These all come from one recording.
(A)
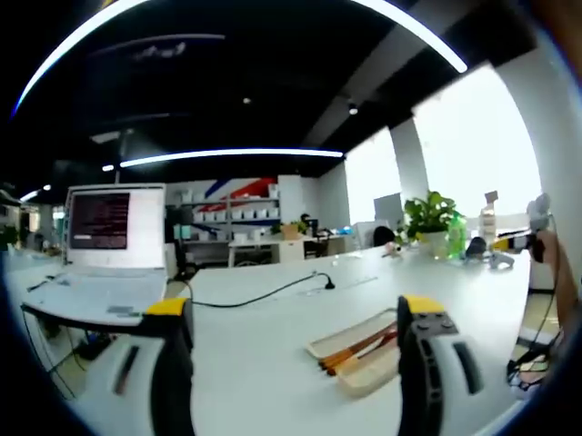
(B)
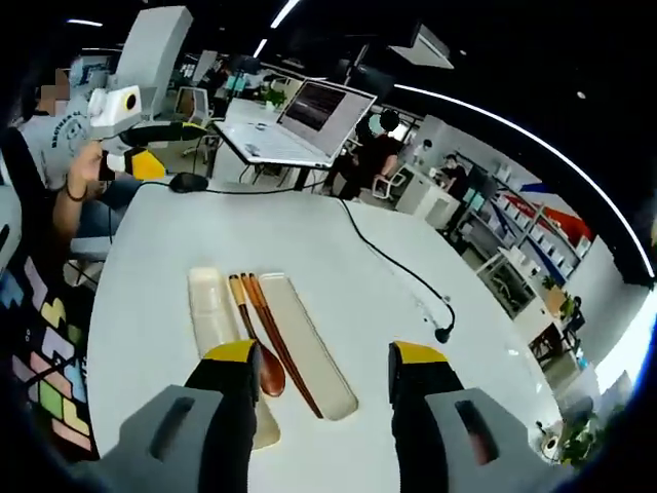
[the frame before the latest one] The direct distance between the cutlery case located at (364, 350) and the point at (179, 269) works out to 415cm.
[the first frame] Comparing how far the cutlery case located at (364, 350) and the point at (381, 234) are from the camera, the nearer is the cutlery case located at (364, 350).
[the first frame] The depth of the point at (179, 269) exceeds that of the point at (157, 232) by 299cm.
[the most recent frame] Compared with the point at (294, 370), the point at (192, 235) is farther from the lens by 10cm.
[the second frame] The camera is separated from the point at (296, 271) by 38cm.
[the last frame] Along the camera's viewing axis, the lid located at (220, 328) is 24cm out.
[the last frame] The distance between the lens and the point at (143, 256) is 25cm.
